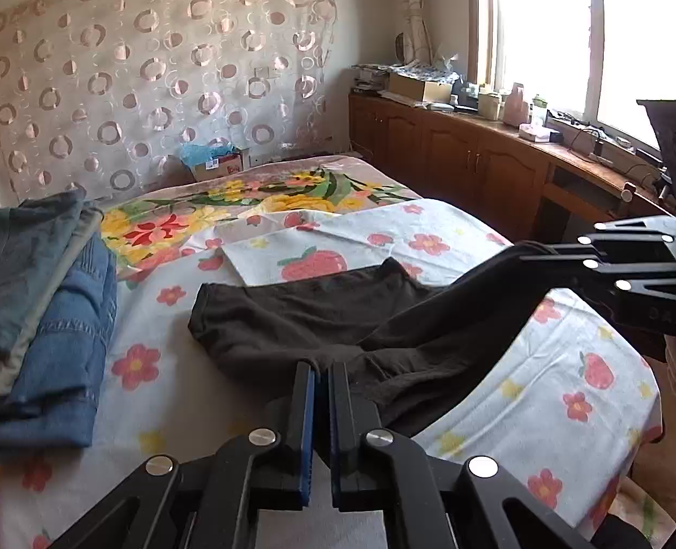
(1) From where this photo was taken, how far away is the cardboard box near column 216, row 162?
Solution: About 175.8 cm from the camera.
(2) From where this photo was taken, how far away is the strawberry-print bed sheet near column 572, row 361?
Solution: About 28.0 cm from the camera.
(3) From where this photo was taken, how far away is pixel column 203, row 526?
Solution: About 4.4 cm from the camera.
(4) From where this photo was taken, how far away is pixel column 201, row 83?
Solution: About 164.3 cm from the camera.
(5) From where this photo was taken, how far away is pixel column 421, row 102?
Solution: About 169.9 cm from the camera.
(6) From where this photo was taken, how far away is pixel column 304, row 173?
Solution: About 143.0 cm from the camera.
